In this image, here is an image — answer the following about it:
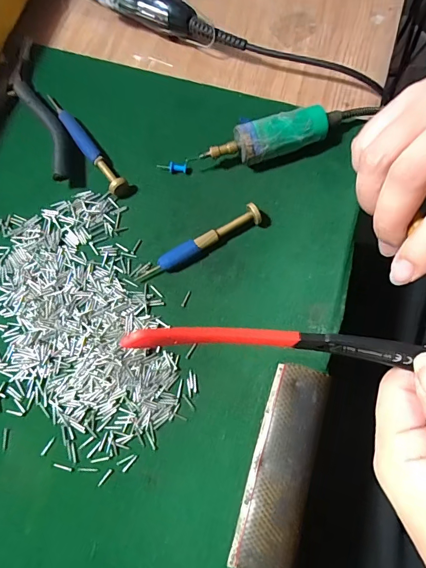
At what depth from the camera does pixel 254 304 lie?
272 millimetres

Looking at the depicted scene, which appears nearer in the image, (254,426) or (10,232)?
(254,426)

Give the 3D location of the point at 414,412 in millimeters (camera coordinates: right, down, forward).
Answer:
(85, 54, 168)

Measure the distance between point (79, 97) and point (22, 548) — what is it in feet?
1.062

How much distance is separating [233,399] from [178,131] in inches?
8.23

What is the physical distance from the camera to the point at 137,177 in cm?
30.6

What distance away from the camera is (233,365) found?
26.1 centimetres

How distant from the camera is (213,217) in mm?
295

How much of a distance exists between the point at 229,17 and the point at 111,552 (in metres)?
0.420

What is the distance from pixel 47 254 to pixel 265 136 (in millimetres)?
177

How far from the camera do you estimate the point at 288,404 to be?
24.9 cm

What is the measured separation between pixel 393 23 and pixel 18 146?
0.322 meters

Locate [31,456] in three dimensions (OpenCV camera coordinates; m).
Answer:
(-0.113, 0.107, 0.248)

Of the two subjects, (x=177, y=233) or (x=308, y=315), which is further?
(x=177, y=233)

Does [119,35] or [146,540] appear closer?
[146,540]

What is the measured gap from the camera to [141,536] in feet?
0.768

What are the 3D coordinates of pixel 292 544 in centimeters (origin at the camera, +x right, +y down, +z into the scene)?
(4.5, 14.7, 22.6)

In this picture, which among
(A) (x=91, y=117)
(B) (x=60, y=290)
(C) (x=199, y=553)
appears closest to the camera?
(C) (x=199, y=553)

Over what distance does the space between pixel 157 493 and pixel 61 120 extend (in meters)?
0.279

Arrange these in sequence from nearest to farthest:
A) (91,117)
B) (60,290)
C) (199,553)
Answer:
(199,553) < (60,290) < (91,117)

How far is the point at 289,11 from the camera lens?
35.3 cm

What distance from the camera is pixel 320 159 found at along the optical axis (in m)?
0.304

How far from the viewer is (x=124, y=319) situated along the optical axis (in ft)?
0.885
